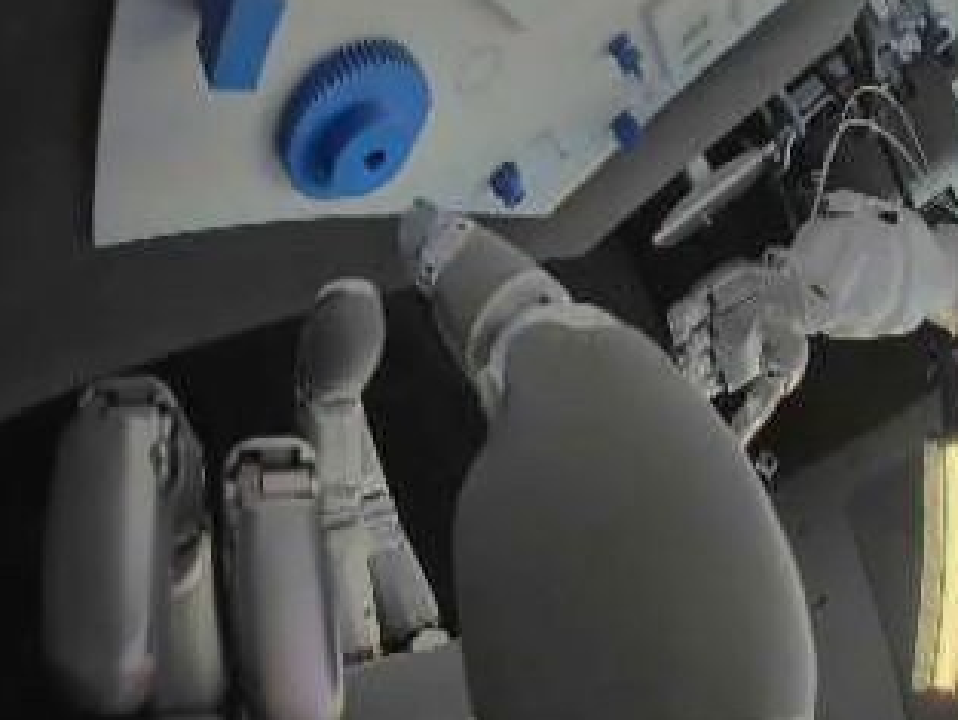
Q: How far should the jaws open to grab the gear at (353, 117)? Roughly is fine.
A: 6 cm
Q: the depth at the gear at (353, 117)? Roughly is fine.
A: 12 cm
